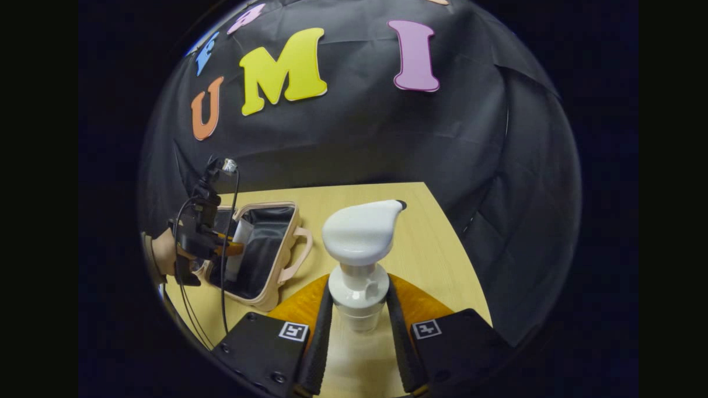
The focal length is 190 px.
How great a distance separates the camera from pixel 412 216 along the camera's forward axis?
579 mm

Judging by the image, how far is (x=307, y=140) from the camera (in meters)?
0.66

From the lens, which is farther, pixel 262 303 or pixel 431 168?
pixel 431 168

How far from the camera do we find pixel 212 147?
0.68 metres

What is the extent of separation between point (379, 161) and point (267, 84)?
549mm

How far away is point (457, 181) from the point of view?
764 mm

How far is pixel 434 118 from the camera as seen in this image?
605 millimetres

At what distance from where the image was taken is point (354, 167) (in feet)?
2.37

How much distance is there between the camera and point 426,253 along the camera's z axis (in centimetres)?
44.6

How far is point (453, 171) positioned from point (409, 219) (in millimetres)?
369

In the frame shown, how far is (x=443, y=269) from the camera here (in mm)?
394

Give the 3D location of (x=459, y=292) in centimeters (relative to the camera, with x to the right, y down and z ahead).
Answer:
(23.7, 23.2, 33.1)

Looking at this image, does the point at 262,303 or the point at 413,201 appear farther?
the point at 413,201

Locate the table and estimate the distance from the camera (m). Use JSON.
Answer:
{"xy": [428, 247], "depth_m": 0.463}

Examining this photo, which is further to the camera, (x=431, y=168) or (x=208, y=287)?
(x=431, y=168)

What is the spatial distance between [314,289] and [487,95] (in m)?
0.91

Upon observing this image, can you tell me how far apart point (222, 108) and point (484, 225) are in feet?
4.65

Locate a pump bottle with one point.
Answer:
(359, 241)

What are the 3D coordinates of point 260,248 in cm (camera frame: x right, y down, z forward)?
(-26.8, 15.5, 48.5)
